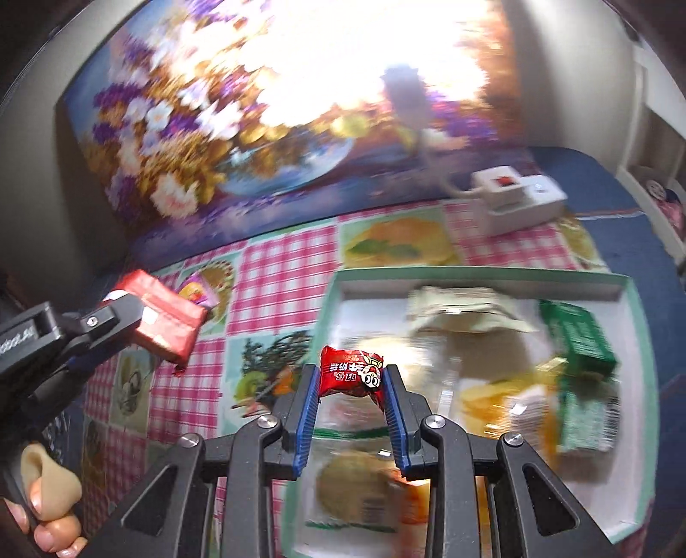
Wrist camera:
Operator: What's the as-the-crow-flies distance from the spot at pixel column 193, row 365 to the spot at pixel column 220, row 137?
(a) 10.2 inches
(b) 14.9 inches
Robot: (a) 10.2 inches
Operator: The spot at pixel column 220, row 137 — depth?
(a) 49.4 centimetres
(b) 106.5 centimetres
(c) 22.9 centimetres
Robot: (c) 22.9 centimetres
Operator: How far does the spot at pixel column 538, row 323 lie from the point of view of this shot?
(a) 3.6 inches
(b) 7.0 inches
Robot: (b) 7.0 inches
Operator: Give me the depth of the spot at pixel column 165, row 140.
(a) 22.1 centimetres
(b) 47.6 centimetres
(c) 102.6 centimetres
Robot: (a) 22.1 centimetres
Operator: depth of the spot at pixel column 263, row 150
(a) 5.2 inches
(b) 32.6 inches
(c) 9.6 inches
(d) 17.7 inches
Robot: (c) 9.6 inches
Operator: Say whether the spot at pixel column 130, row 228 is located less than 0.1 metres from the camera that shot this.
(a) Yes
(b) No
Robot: (b) No
